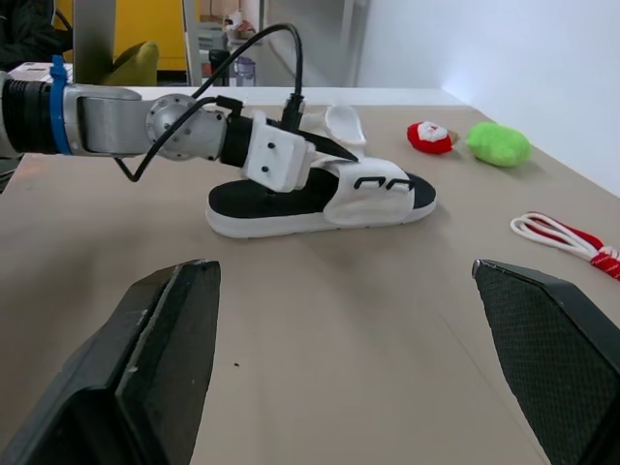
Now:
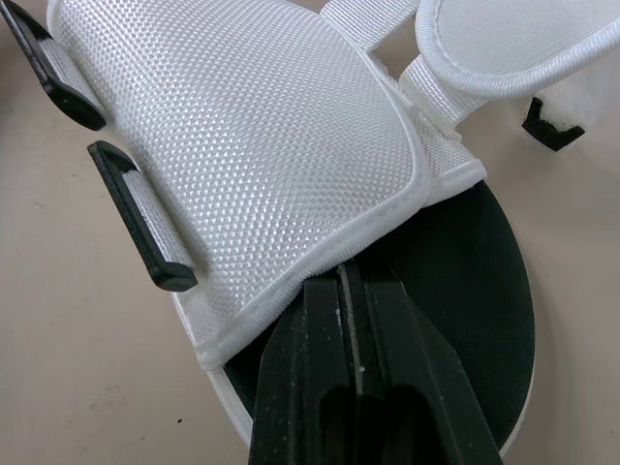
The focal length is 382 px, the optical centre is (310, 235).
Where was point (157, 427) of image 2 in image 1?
out of view
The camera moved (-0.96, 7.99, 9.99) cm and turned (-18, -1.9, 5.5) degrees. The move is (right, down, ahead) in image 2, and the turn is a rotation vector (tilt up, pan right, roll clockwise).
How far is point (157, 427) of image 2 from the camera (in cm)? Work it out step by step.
Same point in image 1: out of view, so can't triangulate
Depth ≈ 10.0 cm
